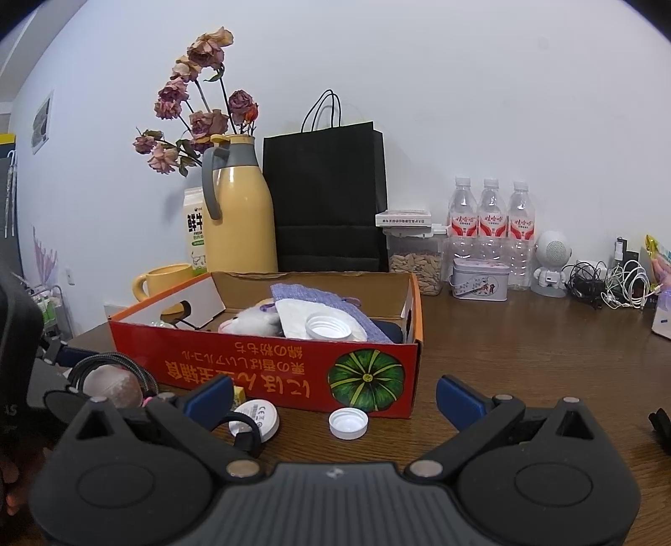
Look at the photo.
<question>Along the viewing direction, how far away is the point at 505,118, in cm? Answer in a sentence.</question>
<answer>Seen from the camera, the point at 505,118 lies at a depth of 50.6cm.</answer>
<question>checking depth order, the point at 446,284 or the point at 95,381 nearer the camera? Answer in a sentence.</question>
<answer>In the depth comparison of the point at 446,284 and the point at 95,381, the closer one is the point at 95,381.</answer>
<question>Looking at this photo, what's the depth of the point at 500,308, in cm? Answer in a sentence.</question>
<answer>The camera depth at the point at 500,308 is 48.1cm.</answer>
<question>How much distance lies between the point at 500,308 and the point at 231,80, point to point, in cm? Answer in a sentence.</question>
<answer>The estimated distance from the point at 231,80 to the point at 500,308 is 85.8cm.</answer>
<question>Tell me the distance from the camera to the point at 375,122. (Unit: cm) Answer in a sentence.</question>
<answer>The camera is separated from the point at 375,122 by 60.2cm.</answer>
<question>what depth is the point at 231,80 at
(Unit: cm) Answer in a sentence.</question>
<answer>From the viewpoint of this photo, the point at 231,80 is 65.8cm away.</answer>
